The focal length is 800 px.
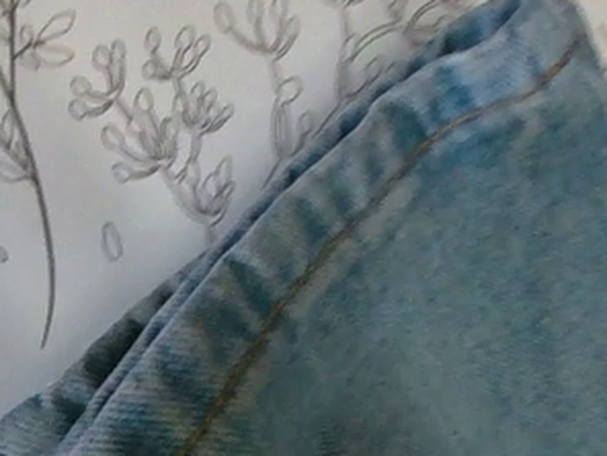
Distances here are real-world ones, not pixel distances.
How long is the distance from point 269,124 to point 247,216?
2.1 cm

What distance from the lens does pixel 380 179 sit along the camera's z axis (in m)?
0.15

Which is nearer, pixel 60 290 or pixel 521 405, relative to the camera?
pixel 60 290

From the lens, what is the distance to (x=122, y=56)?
0.490 ft

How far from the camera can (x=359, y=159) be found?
5.71 inches

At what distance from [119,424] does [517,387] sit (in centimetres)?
8.6

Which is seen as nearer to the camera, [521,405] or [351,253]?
[351,253]

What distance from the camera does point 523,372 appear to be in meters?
0.17

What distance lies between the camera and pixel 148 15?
0.15m

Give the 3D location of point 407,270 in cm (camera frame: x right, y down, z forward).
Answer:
(2.0, 0.8, 15.4)

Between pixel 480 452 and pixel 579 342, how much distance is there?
0.04 metres

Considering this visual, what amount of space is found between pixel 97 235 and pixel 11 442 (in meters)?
0.04

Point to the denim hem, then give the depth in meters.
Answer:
(273, 276), 0.135 meters

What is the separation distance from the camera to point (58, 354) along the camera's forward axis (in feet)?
0.47

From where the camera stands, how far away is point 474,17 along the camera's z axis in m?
0.17

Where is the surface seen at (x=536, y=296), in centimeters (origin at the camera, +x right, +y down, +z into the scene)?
(5.0, 1.5, 17.1)

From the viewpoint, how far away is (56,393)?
0.14 metres
